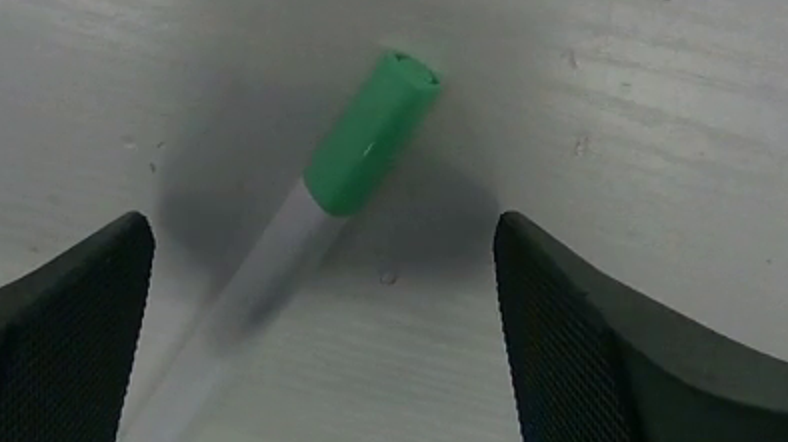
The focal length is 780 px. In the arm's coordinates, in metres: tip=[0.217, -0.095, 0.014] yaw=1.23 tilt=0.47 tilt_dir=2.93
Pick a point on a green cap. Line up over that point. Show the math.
Green cap: pixel (351, 163)
Where the gripper would land: (318, 242)
Gap right in the picture ≈ 0.007 m
Gap up in the picture ≈ 0.020 m
Picture right, in the arm's axes = (cos(yaw), sin(yaw)) = (cos(1.23), sin(1.23)) = (0.334, 0.942)
Picture up, in the arm's axes = (-sin(yaw), cos(yaw)) = (-0.942, 0.334)
Move = gap right × picture right + gap up × picture up = 0.007 × (0.334, 0.942) + 0.020 × (-0.942, 0.334) = (-0.017, 0.013) m
Target = tip + move = (0.217, -0.095) + (-0.017, 0.013) = (0.200, -0.082) m
Distance to move = √((-0.017)² + 0.013²) = 0.021 m
Lined up before the move (within 0.02 m)? 0.021 ≥ 0.02, so no
